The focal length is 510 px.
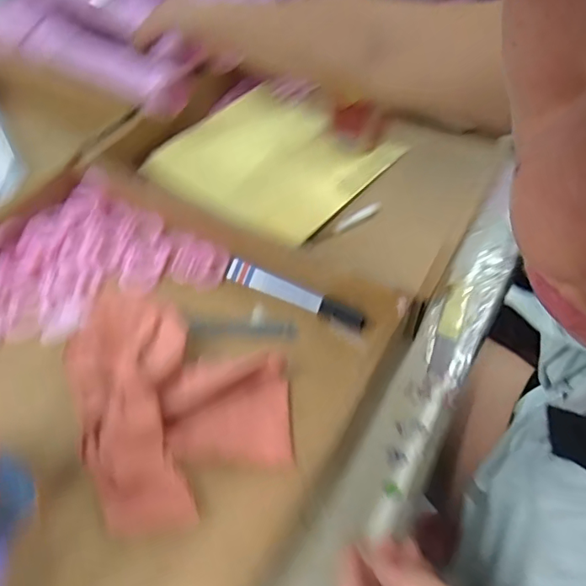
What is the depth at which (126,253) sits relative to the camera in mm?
489

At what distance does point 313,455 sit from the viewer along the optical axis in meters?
0.368

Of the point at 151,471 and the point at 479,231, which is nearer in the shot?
the point at 151,471

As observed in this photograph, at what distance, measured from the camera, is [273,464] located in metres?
0.362

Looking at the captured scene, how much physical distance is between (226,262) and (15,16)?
0.504 meters

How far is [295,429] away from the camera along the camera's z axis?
379mm

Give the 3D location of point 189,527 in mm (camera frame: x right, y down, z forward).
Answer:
(-67, 152, 326)

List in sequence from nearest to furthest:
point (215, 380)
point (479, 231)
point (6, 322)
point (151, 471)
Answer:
point (151, 471) → point (215, 380) → point (6, 322) → point (479, 231)

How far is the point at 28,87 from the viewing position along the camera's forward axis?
1.987 feet

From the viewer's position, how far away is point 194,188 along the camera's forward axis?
1.802ft

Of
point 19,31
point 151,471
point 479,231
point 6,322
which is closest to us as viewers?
point 151,471

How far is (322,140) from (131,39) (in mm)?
242

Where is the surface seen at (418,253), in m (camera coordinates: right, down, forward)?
(0.126, -0.039, 0.508)

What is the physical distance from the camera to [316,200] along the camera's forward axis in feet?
1.753

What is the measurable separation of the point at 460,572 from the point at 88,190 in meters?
0.494

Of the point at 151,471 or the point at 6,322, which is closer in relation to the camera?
the point at 151,471

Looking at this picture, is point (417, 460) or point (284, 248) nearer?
point (417, 460)

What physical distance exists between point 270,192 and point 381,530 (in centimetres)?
35.8

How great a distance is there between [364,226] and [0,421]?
36.4 centimetres

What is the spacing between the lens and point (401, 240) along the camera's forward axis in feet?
1.684

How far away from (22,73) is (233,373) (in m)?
0.505

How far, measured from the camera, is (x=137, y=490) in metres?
0.334

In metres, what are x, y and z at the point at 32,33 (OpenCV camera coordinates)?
(-0.347, -0.346, 0.672)
